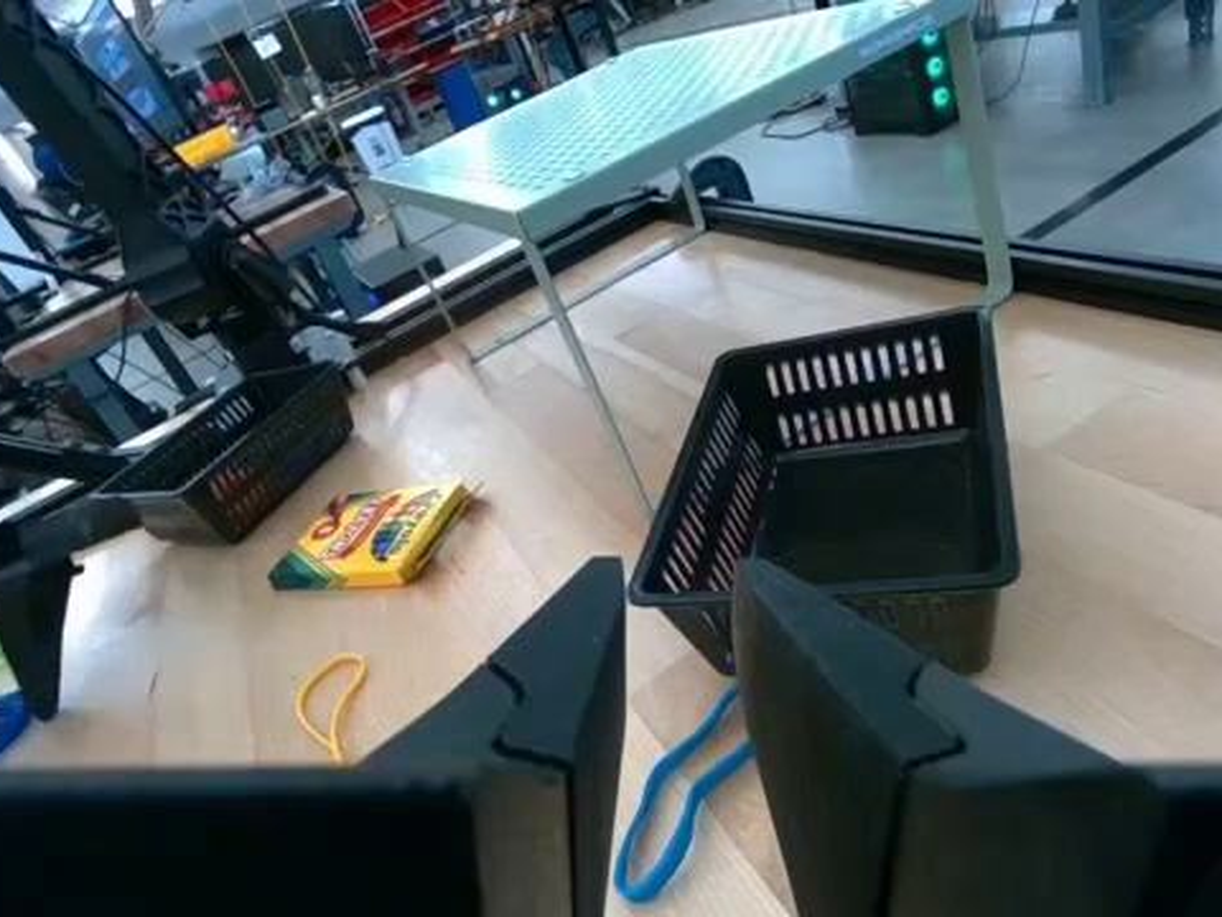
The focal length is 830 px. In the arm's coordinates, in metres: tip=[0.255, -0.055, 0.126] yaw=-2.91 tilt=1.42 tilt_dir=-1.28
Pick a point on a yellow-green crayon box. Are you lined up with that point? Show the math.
Yellow-green crayon box: at (367, 546)
Where the gripper would land if lowered vertically: below the picture
Gap right in the picture: about -0.202 m
Gap up in the picture: about 0.272 m
Picture right, in the arm's axes = (cos(yaw), sin(yaw)) = (cos(-2.91), sin(-2.91)) = (-0.973, -0.230)
Picture up, in the arm's axes = (-sin(yaw), cos(yaw)) = (0.230, -0.973)
Move = gap right * picture right + gap up * picture up = -0.202 * (-0.973, -0.230) + 0.272 * (0.230, -0.973) = (0.259, -0.218) m
New position = tip + move = (0.255, -0.055) + (0.259, -0.218) = (0.514, -0.273) m
Distance to move = sqrt(0.259^2 + (-0.218)^2) = 0.339 m
Lined up (within 0.02 m)? 0.339 >= 0.02, so no
